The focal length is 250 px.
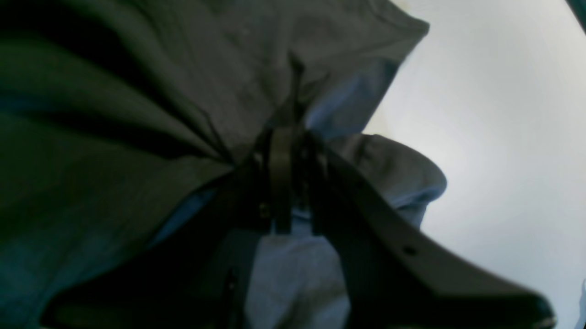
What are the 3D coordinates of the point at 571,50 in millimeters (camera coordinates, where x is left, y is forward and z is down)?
(-365, 322, -152)

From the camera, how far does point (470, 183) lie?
0.21m

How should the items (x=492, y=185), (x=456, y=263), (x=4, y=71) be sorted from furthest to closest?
1. (x=492, y=185)
2. (x=4, y=71)
3. (x=456, y=263)

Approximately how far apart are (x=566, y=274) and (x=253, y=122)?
0.38 metres

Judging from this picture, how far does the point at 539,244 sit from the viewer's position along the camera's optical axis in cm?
25.2

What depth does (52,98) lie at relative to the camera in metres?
0.09

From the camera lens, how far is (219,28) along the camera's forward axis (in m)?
0.12

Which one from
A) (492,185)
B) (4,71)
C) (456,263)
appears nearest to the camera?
(456,263)

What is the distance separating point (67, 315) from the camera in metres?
0.04

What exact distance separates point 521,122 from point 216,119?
30.0 cm

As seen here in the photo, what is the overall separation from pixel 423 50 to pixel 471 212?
137 millimetres

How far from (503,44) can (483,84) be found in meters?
0.07

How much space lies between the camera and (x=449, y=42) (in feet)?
0.69

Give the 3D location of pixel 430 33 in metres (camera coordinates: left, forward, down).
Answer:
(-0.109, 0.200, -0.105)

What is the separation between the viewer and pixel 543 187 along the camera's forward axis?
26.3 cm

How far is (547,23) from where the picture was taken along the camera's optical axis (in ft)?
0.97

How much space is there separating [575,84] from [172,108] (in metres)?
0.47

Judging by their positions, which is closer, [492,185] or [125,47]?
[125,47]

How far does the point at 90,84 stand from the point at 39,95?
1.6 centimetres

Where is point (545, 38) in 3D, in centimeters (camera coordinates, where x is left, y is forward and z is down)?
(-29.8, 29.1, -15.0)

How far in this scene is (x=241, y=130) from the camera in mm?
118

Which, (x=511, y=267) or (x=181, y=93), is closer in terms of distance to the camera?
(x=181, y=93)

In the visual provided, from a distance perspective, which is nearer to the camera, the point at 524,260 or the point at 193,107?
the point at 193,107
